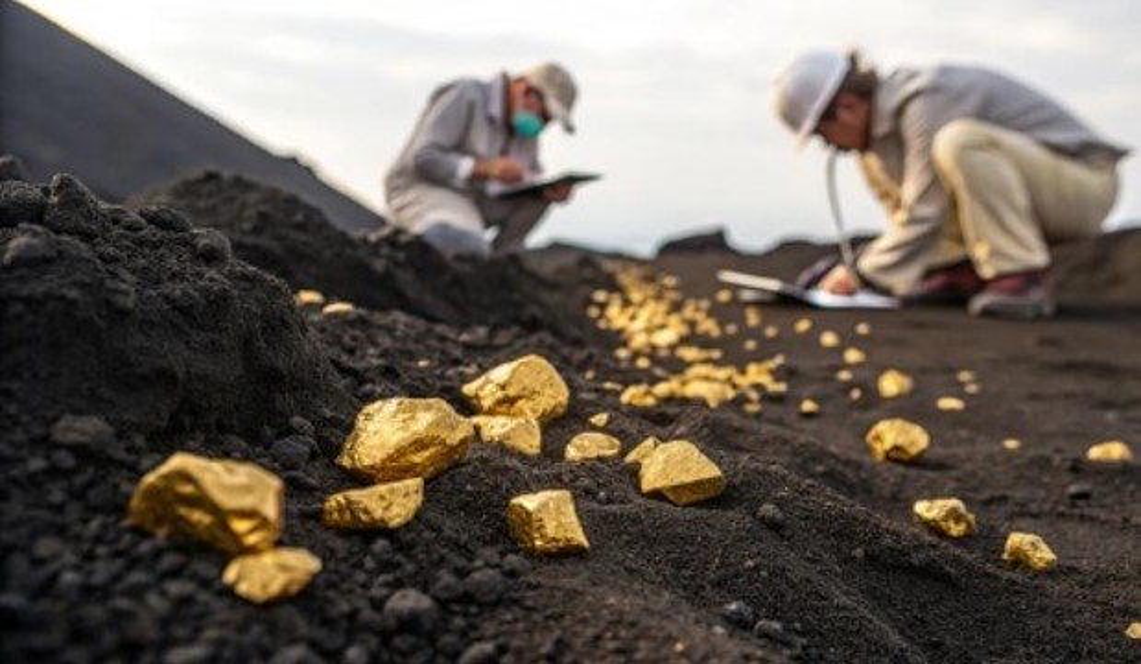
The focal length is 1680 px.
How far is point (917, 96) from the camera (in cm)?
487.1
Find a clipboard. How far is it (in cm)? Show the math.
Location: (804, 294)
Edge pixels: (717, 279), (902, 305)
Span in pixels = sqrt((902 - 717)^2 + (305 - 279)^2) = 187 px
Real span: about 55.0 cm
Distance from the camera = focal length * real span / span in pixels = 1680 * 55.0 / 187 = 494.1 cm
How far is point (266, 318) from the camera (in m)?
2.617
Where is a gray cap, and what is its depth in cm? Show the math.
Location: (555, 91)
Edge pixels: (541, 65), (574, 131)
Span in pixels = sqrt((574 - 541)^2 + (131 - 65)^2) = 74 px
Real span: about 20.8 cm
Distance from the camera = focal length * real span / span in pixels = 1680 * 20.8 / 74 = 472.2 cm
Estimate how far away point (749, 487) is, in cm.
270.3
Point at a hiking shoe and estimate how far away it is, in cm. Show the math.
Location: (1014, 297)
Edge pixels: (968, 303), (1051, 294)
Span in pixels = sqrt((1051 - 968)^2 + (303 - 294)^2) = 83 px
Real span: about 24.0 cm
Distance from the camera = focal length * real span / span in pixels = 1680 * 24.0 / 83 = 485.8 cm
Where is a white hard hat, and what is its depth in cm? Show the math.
Location: (808, 91)
Edge pixels: (788, 126), (830, 52)
Span in pixels = sqrt((830 - 788)^2 + (126 - 52)^2) = 85 px
Real span: about 24.6 cm
Distance from the camera = focal length * real span / span in pixels = 1680 * 24.6 / 85 = 486.2 cm
